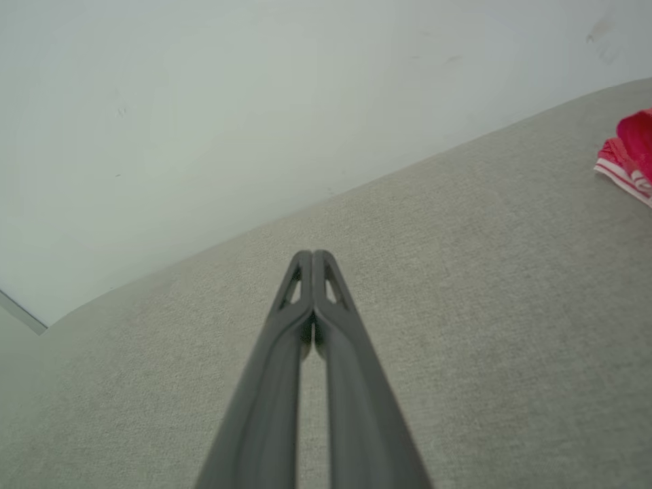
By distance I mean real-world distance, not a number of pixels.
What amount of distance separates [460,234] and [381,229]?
81mm

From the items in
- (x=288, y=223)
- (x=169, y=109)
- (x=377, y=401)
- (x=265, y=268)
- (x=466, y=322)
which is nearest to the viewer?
(x=377, y=401)

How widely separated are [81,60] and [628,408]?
2.605 feet

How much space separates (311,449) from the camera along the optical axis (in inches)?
7.74

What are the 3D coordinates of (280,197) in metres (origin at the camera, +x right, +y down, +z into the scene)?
(-0.093, -0.095, 0.662)

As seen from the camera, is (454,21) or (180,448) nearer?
(180,448)

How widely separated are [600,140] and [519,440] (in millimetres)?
286

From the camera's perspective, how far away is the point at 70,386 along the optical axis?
0.369 m

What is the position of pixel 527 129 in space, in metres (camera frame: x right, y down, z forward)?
(0.231, -0.133, 0.385)

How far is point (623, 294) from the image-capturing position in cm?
19.0

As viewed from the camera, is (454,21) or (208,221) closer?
(454,21)

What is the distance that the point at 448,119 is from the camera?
56.3 cm

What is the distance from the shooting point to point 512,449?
6.29 inches

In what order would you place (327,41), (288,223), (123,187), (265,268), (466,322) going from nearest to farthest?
1. (466,322)
2. (265,268)
3. (288,223)
4. (327,41)
5. (123,187)

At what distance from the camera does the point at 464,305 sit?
0.744 feet

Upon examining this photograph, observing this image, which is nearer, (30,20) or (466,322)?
(466,322)

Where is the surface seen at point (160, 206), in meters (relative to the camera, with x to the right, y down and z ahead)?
(-0.356, -0.084, 0.690)

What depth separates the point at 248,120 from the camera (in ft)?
1.907

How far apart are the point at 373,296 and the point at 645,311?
0.529 ft

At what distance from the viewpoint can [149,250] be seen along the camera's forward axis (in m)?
0.760

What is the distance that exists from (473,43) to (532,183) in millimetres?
326

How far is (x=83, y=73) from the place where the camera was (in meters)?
0.551

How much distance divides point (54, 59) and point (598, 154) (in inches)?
31.18
